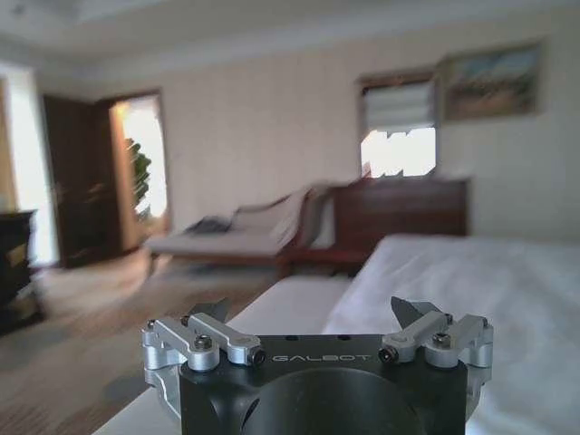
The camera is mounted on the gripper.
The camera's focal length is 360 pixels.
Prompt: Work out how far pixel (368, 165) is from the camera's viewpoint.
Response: Approximately 3.54 m.

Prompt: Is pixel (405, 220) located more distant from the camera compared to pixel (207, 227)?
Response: no

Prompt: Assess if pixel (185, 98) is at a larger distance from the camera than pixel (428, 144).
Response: yes

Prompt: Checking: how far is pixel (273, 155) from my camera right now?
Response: I'd say 3.86 m.

